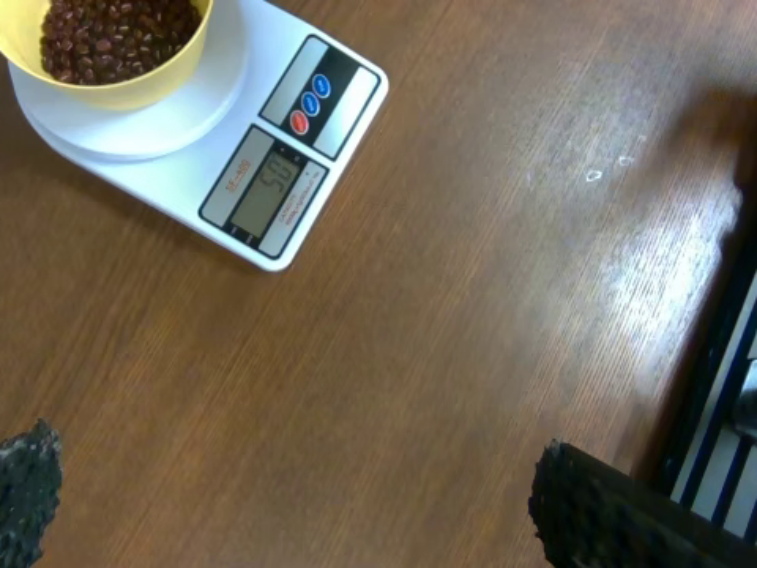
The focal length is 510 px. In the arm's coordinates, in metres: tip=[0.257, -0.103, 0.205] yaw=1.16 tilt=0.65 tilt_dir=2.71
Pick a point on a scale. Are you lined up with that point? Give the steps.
Scale: pixel (232, 155)
Going straight down, the gripper lands at: (296, 409)
Gap right in the picture ≈ -0.041 m
Gap up in the picture ≈ 0.151 m
Picture right, in the arm's axes = (cos(yaw), sin(yaw)) = (cos(1.16), sin(1.16)) = (0.399, 0.917)
Picture up, in the arm's axes = (-sin(yaw), cos(yaw)) = (-0.917, 0.399)
Move = gap right × picture right + gap up × picture up = -0.041 × (0.399, 0.917) + 0.151 × (-0.917, 0.399) = (-0.155, 0.023) m
Goal = tip + move = (0.257, -0.103) + (-0.155, 0.023) = (0.102, -0.080) m
Distance to move = √((-0.155)² + 0.023²) = 0.157 m
Lined up (within 0.02 m)? 0.157 ≥ 0.02, so no
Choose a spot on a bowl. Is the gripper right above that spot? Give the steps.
Bowl: pixel (134, 95)
Going straight down, the gripper lands at: (296, 409)
Gap right in the picture ≈ -0.087 m
Gap up in the picture ≈ 0.163 m
Picture right, in the arm's axes = (cos(yaw), sin(yaw)) = (cos(1.16), sin(1.16)) = (0.399, 0.917)
Picture up, in the arm's axes = (-sin(yaw), cos(yaw)) = (-0.917, 0.399)
Move = gap right × picture right + gap up × picture up = -0.087 × (0.399, 0.917) + 0.163 × (-0.917, 0.399) = (-0.184, -0.015) m
Goal = tip + move = (0.257, -0.103) + (-0.184, -0.015) = (0.073, -0.118) m
Distance to move = √((-0.184)² + (-0.015)²) = 0.185 m
Lined up (within 0.02 m)? 0.185 ≥ 0.02, so no
